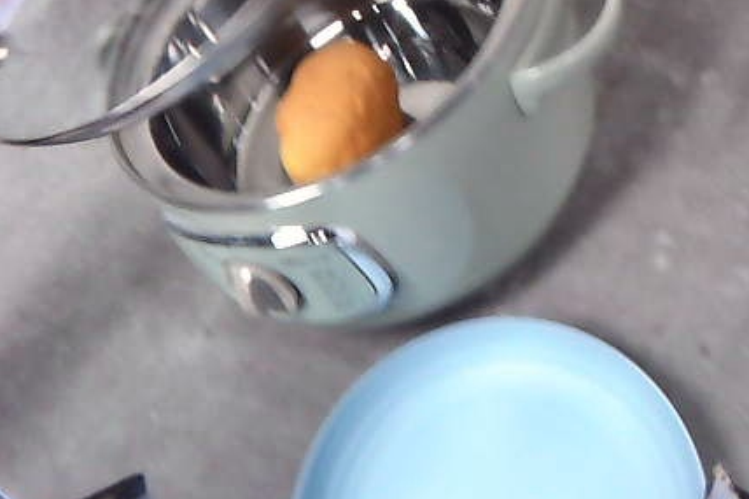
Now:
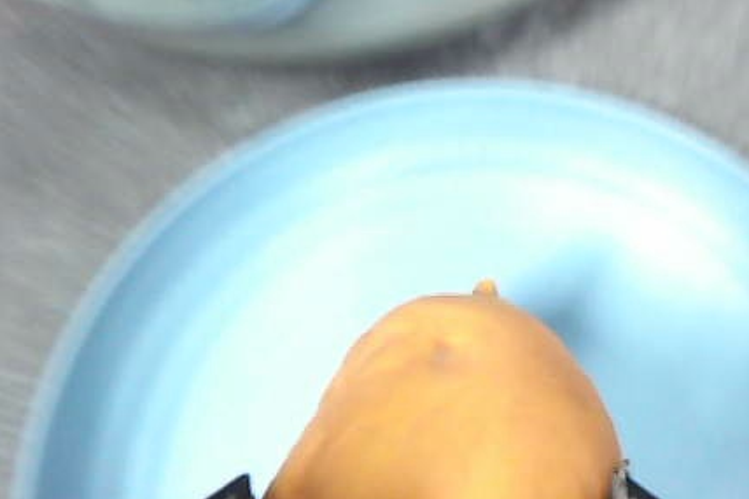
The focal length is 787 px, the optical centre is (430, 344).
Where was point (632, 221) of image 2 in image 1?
[560, 373]
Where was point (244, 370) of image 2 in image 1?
[382, 474]
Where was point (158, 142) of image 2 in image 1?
[339, 372]
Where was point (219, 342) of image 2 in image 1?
[369, 461]
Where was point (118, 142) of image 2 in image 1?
[321, 375]
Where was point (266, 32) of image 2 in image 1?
[375, 316]
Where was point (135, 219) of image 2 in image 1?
[330, 410]
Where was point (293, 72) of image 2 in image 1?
[399, 328]
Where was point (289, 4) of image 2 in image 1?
[380, 305]
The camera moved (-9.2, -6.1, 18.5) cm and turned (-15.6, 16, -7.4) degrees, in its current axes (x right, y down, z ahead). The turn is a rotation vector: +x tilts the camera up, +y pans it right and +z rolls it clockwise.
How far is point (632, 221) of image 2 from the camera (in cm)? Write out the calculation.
In image 1: (560, 373)
Lens distortion: small
Without the rotation = (560, 373) rotated by (15.6, -16, 7.4) degrees = (348, 157)
Parallax in x = 348 - 632 = -284 px
Pixels from centre = 348 - 430 = -82 px
Depth = (focal length · move right - pixels from centre · move ahead) / parallax = (787 · (-9.2) - (-82) · 18.5) / (-284) = (-7240.4 - (-1517)) / (-284) = -5723.4 / (-284) = 20.2 cm
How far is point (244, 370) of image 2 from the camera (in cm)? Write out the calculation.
In image 1: (382, 474)
Lens distortion: small
Without the rotation = (382, 474) rotated by (15.6, -16, 7.4) degrees = (148, 236)
Parallax in y = 236 - 370 = -134 px
Pixels from centre = 236 - 344 = -108 px
Depth = (focal length · move down - pixels from centre · move ahead) / parallax = (787 · (-6.1) - (-108) · 18.5) / (-134) = (-4800.7 - (-1998)) / (-134) = -2802.7 / (-134) = 20.9 cm
